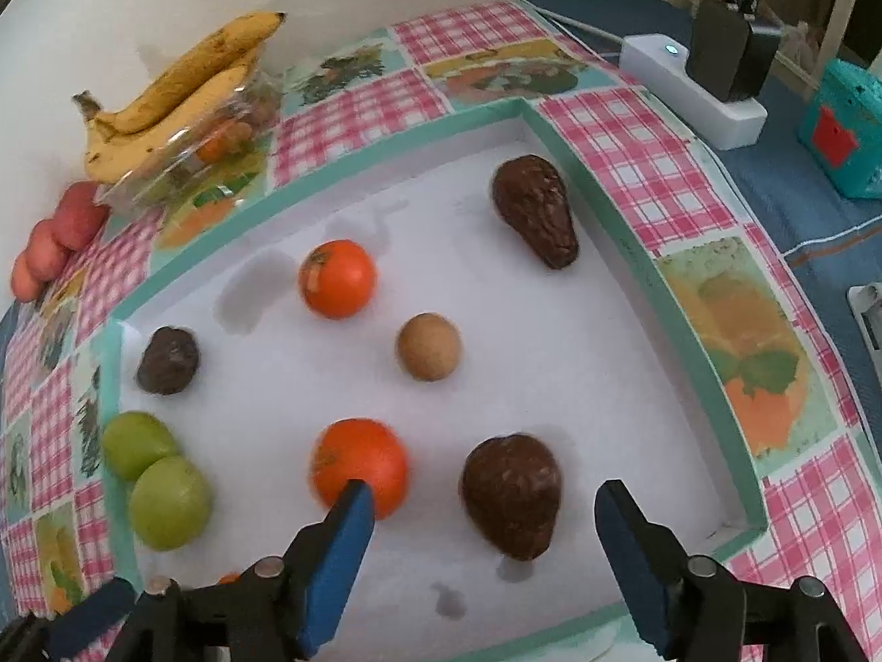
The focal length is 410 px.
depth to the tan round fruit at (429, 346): 6.0 inches
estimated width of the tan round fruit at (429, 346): 1.0 inches
